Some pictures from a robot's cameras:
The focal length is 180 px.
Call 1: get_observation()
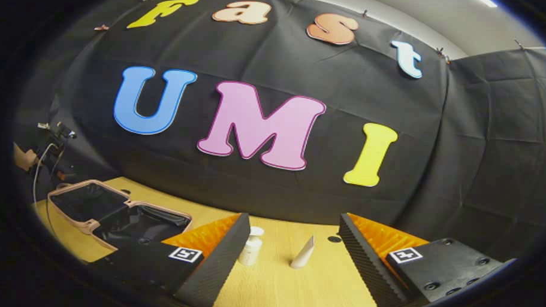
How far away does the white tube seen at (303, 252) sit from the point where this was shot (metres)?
0.404 metres

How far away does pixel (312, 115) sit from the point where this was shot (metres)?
0.557 metres

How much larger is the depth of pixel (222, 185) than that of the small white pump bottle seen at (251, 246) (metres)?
0.243 metres

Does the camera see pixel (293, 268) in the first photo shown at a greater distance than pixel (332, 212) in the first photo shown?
No

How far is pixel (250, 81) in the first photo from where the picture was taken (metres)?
0.523 metres

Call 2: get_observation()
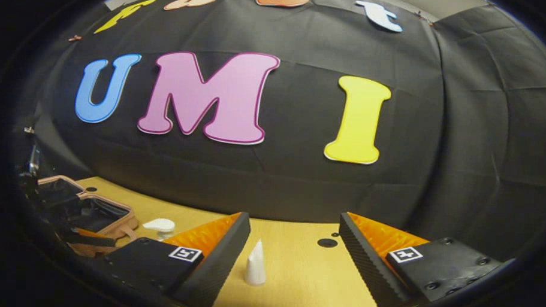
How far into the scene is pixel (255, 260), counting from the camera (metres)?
0.248 metres

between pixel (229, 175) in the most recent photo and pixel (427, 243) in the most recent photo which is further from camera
Pixel (229, 175) in the most recent photo

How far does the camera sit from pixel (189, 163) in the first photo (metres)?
0.592 metres

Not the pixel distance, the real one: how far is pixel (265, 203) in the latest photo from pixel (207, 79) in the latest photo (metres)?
0.416 metres

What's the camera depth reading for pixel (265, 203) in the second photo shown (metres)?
0.506 metres

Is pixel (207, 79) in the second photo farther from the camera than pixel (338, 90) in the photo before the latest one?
No

